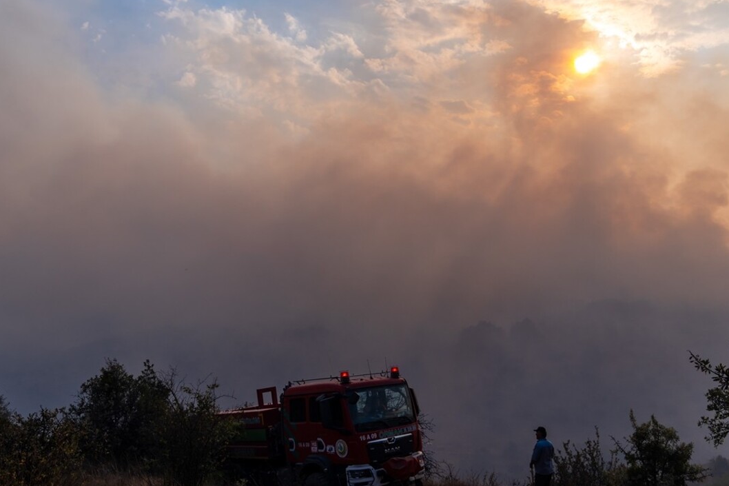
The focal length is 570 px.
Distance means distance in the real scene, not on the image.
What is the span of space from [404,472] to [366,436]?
124 centimetres

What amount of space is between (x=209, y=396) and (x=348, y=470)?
3.77m

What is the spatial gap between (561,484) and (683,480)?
3245mm

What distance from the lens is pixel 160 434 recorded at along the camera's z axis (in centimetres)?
1201

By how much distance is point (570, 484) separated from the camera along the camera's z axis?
1563 cm

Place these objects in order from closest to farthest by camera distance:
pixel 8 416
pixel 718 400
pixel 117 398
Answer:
pixel 718 400 < pixel 8 416 < pixel 117 398

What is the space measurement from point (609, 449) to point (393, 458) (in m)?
8.40

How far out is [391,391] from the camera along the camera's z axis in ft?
48.8

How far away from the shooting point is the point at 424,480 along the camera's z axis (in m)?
17.6

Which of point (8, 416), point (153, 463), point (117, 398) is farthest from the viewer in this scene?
point (117, 398)

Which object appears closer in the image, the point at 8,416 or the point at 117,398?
the point at 8,416

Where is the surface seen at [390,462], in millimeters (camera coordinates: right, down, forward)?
(612, 5241, 13706)

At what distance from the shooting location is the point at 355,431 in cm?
1373

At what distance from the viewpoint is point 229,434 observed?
12916mm

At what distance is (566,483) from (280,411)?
807 cm

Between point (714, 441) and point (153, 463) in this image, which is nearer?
point (714, 441)

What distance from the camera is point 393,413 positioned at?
573 inches

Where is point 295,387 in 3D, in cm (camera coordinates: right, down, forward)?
(-194, 404, 1603)

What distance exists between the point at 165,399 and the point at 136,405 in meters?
12.3

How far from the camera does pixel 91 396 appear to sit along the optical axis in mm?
23369

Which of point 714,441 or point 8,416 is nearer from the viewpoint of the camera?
point 714,441

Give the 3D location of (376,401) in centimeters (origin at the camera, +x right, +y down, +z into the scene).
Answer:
(30, 401, 1448)

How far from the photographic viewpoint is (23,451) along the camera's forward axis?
8.09 meters
